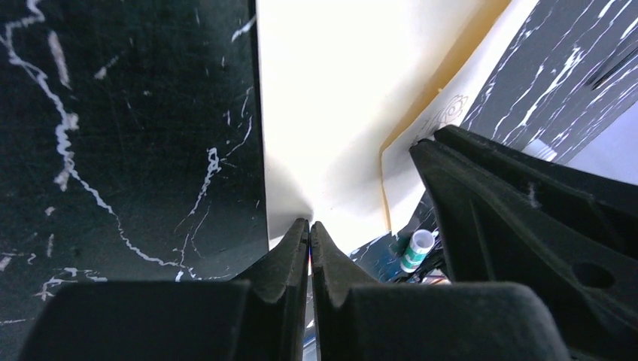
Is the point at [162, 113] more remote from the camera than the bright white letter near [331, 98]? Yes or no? No
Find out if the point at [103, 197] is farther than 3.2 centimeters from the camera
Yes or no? Yes
